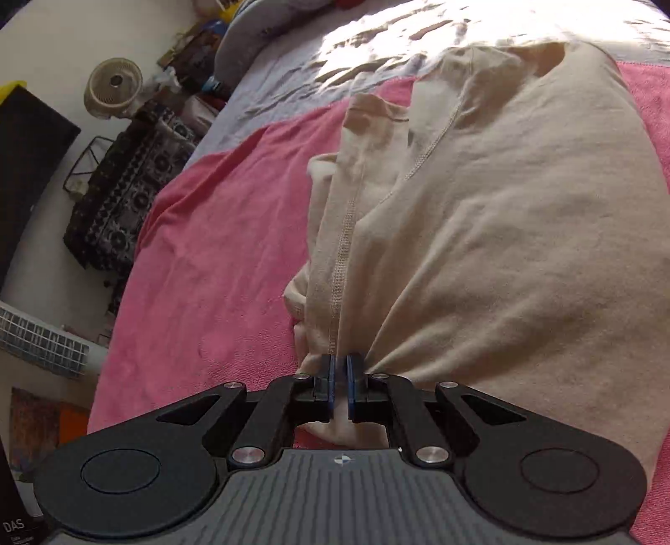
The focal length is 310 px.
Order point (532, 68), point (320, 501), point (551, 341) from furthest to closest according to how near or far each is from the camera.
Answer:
point (532, 68) → point (551, 341) → point (320, 501)

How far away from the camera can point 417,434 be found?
6.4cm

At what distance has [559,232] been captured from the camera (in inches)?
4.63

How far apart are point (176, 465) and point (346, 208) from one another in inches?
6.57

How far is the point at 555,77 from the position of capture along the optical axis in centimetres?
13.7

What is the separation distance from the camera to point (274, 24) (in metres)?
0.58

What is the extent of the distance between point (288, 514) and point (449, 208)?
151mm

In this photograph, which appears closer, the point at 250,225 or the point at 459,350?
the point at 459,350

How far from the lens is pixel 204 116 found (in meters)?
1.31

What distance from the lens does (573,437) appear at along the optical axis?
0.05 m

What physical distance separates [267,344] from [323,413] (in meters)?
0.12

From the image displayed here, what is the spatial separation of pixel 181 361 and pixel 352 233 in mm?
196

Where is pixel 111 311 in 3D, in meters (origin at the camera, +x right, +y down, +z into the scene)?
(-1.088, 0.107, 1.189)

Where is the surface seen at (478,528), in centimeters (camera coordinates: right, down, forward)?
(2.2, 3.8, 3.5)

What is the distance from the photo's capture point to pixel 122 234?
1056 mm

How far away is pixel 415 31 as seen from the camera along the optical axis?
11.98 inches

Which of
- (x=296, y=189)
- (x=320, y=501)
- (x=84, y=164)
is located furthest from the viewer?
(x=84, y=164)

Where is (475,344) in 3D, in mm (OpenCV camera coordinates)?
(58, 24, 126)

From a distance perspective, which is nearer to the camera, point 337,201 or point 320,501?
point 320,501

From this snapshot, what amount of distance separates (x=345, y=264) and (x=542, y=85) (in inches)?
7.12

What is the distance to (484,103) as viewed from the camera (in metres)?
0.16

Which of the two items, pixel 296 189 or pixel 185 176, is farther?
pixel 185 176

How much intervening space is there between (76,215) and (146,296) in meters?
0.99
